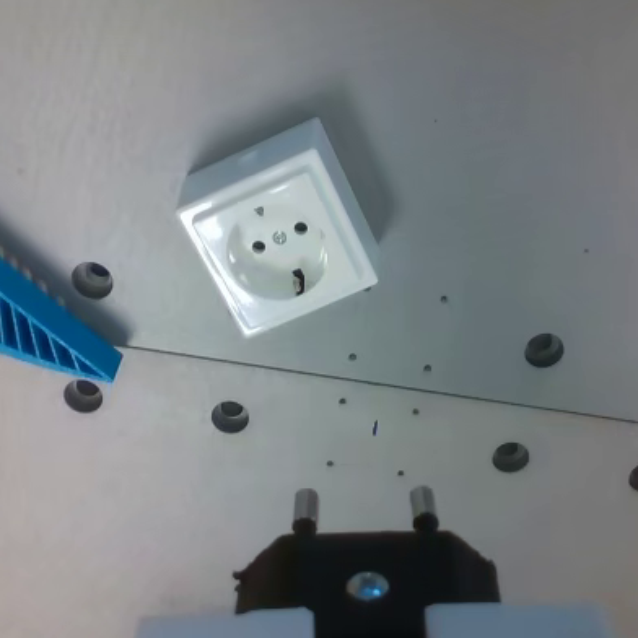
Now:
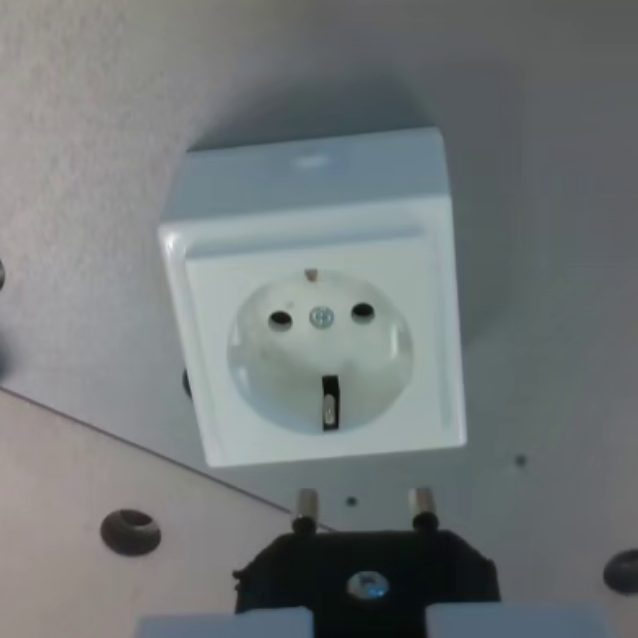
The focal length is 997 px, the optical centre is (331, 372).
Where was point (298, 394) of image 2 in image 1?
[280, 282]
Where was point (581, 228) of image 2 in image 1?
[418, 146]
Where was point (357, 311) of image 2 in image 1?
[297, 228]
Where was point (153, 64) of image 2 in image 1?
[154, 133]
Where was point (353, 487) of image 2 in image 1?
[348, 343]
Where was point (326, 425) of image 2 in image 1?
[297, 292]
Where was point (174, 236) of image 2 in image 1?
[183, 214]
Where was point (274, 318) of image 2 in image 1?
[254, 246]
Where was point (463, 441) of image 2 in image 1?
[376, 281]
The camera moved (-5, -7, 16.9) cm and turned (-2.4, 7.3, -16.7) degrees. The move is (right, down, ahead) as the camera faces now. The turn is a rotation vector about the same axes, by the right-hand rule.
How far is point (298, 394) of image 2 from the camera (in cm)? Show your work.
Match in image 1: (280, 282)
Lens distortion: small
Without the rotation = (280, 282) rotated by (2.4, -7.3, 16.7) degrees = (187, 209)
Shift in y = 209 - 394 = -185 px
Pixels from centre = 209 - 372 = -163 px
Depth = (focal length × move down - pixels from centre × move ahead) / shift = (997 × (-7) - (-163) × 16.9) / (-185) = (-6979 - (-2754.7)) / (-185) = -4224.3 / (-185) = 22.8 cm
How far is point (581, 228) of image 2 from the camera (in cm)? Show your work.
Match in image 1: (418, 146)
Lens distortion: small
Without the rotation = (418, 146) rotated by (2.4, -7.3, 16.7) degrees = (360, 120)
Shift in x = 360 - 581 = -221 px
Pixels from centre = 360 - 331 = 29 px
Depth = (focal length × move right - pixels from centre × move ahead) / shift = (997 × (-5) - 29 × 16.9) / (-221) = (-4985 - 490.1) / (-221) = -5475.1 / (-221) = 24.8 cm
